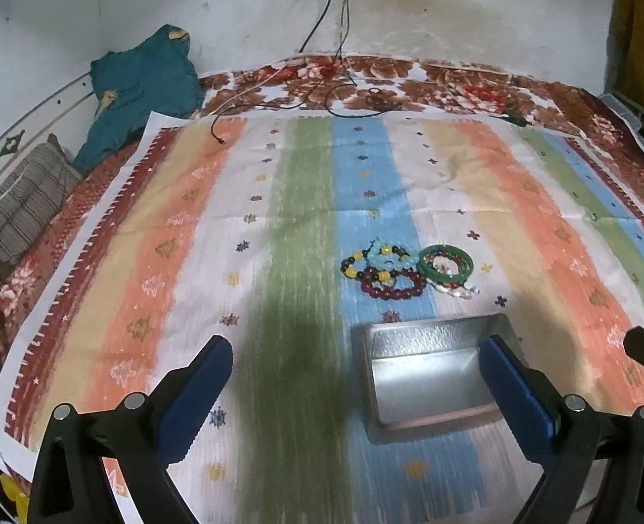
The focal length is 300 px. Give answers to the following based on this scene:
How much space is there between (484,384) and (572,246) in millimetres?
316

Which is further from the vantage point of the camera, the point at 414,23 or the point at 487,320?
the point at 414,23

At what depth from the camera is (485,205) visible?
1.475 ft

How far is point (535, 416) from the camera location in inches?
2.35

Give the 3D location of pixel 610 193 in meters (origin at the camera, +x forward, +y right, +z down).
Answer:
(0.486, 0.716, -0.170)

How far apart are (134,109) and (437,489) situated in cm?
101.1

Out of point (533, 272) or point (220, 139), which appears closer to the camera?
point (533, 272)

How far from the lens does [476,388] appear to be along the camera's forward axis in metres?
0.263

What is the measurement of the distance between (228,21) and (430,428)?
120.4 centimetres

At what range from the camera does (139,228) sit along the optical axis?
18.27 inches

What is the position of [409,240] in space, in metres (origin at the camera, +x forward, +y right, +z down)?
(0.411, 0.122, -0.030)

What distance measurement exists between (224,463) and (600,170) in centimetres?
104.0

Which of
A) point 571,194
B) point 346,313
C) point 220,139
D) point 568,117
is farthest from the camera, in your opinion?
point 568,117

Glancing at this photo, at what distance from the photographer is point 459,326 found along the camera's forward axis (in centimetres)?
26.1

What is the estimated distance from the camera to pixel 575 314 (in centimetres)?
30.0

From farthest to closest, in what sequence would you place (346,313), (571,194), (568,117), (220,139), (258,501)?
(568,117), (220,139), (571,194), (346,313), (258,501)

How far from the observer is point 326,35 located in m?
0.826

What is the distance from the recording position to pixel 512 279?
0.349 m

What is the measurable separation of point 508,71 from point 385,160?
831mm

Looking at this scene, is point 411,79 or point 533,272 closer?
point 533,272

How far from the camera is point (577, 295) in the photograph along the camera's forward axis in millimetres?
320

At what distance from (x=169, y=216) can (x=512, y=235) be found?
566mm

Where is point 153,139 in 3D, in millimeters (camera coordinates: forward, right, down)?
(682, -464, -322)
